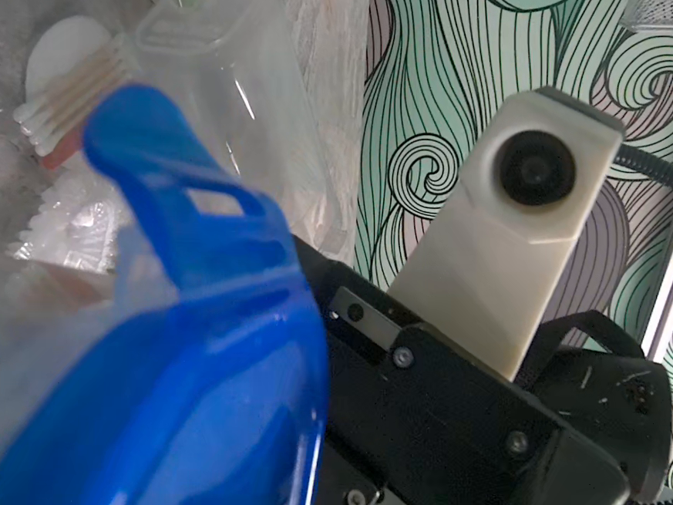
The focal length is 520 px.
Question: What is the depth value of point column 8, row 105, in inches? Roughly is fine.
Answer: 7 in

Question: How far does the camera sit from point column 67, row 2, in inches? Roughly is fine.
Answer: 8 in

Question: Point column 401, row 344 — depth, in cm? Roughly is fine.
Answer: 17 cm

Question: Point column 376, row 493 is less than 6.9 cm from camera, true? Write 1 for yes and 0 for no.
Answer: 0

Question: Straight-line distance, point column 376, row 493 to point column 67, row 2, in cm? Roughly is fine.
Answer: 21 cm

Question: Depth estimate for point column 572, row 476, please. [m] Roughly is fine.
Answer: 0.13 m

